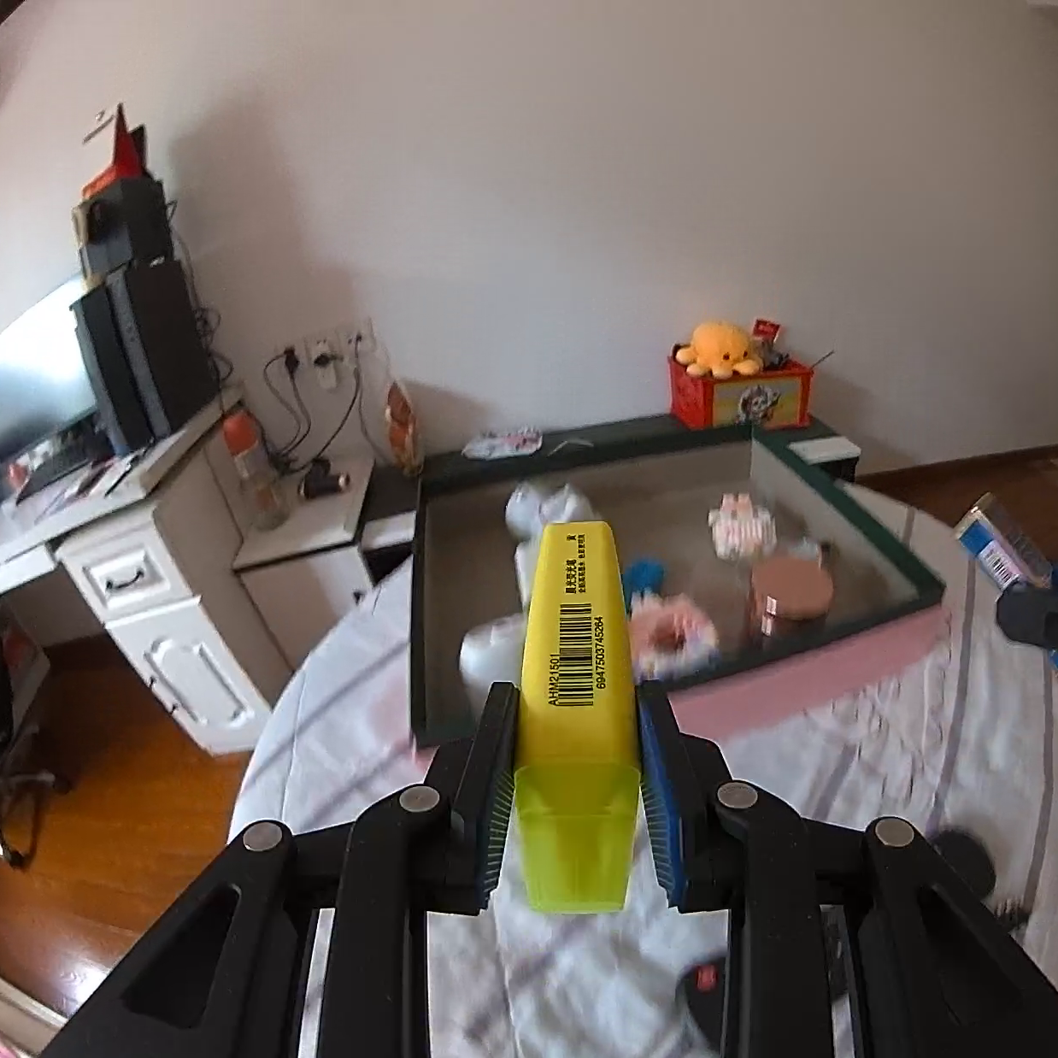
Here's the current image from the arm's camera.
Weighing the yellow highlighter at pixel column 576, row 781 against the striped bedspread at pixel column 548, row 1012 for camera distance, the nearer is the yellow highlighter.
Measured point to point, the striped bedspread at pixel column 548, row 1012 and the yellow highlighter at pixel column 576, row 781 are 13.7 centimeters apart.
The width of the yellow highlighter at pixel column 576, row 781 is 2.4 centimeters.
